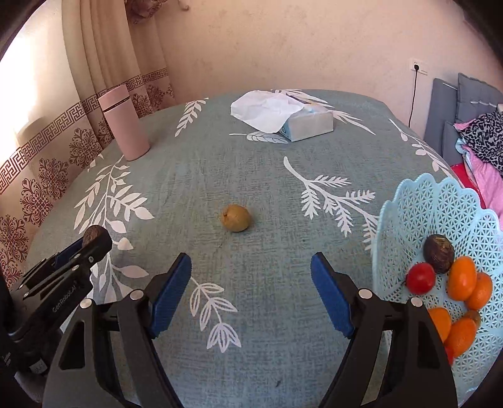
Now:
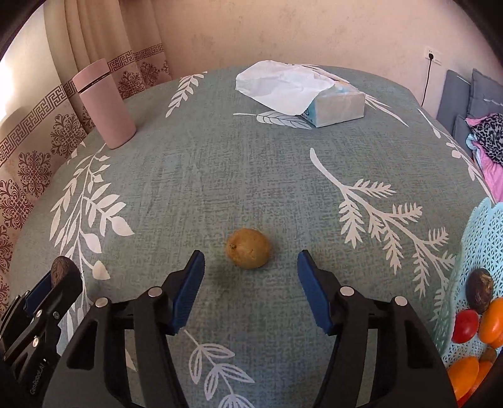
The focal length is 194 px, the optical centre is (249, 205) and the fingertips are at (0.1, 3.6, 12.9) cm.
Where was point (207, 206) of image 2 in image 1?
[209, 197]
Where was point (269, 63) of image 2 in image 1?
[256, 92]
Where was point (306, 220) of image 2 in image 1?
[277, 202]
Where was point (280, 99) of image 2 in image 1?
[263, 121]
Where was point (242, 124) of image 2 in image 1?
[235, 141]
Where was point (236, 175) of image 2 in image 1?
[229, 177]
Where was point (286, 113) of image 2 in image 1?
[268, 132]
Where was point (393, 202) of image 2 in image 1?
[347, 189]
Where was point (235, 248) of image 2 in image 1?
[226, 215]
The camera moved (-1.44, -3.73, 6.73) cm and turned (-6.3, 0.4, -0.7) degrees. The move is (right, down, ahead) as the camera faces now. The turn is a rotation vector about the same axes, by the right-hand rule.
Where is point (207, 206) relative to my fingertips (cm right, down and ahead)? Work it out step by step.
Match in image 1: (209, 197)
Lens distortion: small
Without the rotation = (209, 197) rotated by (6.3, -0.4, 0.7) degrees = (207, 175)
Disparity in y = 175 - 206 = -31 px
Pixels from centre = 175 - 205 = -30 px
Depth = (focal length × move down - pixels from centre × move ahead) / disparity = (194 × (-3.73) - (-30) × 6.73) / (-31) = (-723.62 - (-201.9)) / (-31) = -521.72 / (-31) = 16.8 cm
Right of the camera = (x - centre x) × depth / focal length = (207 - 249) × 16.8 / 194 = -3.6 cm
Down from the camera = (y - centre y) × depth / focal length = (206 - 205) × 16.8 / 194 = 0.1 cm
From the fingertips = (right, down, depth) - fingertips = (-3.6, 0.1, 16.8) - (0.1, 3.6, 12.9) = (-3.7, -3.5, 3.9) cm
Between the fingers? no
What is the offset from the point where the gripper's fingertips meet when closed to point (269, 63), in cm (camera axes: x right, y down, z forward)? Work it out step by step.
Match in image 1: (256, 92)
Lens distortion: too large to triangulate
Estimated depth ≈ 20.9 cm
Right of the camera ≈ 2.8 cm
Down from the camera ≈ -19.3 cm
From the fingertips = (right, down, depth) - fingertips = (2.8, -19.3, 20.9) - (0.1, 3.6, 12.9) = (2.7, -22.9, 8.0) cm
Between the fingers? no
